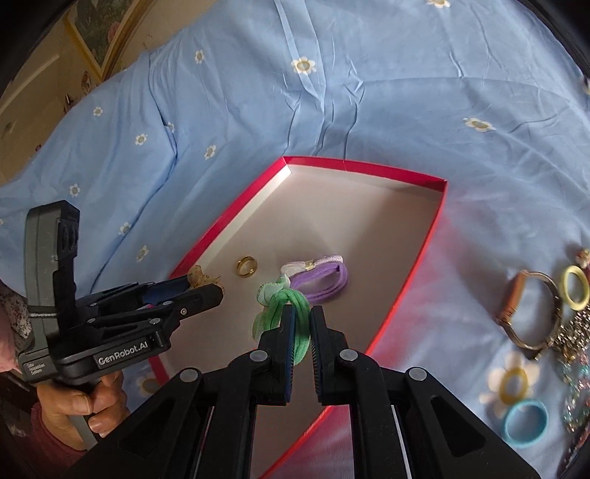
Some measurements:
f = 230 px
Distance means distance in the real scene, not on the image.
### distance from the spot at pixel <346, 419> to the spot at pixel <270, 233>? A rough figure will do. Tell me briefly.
~8 inches

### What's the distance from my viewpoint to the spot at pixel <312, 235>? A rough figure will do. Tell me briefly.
Roughly 9 inches.

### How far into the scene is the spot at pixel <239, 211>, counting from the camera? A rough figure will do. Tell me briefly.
11 inches.

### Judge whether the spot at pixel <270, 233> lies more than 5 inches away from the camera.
Yes.

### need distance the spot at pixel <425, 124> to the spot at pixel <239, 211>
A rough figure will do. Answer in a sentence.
That's roughly 11 inches.

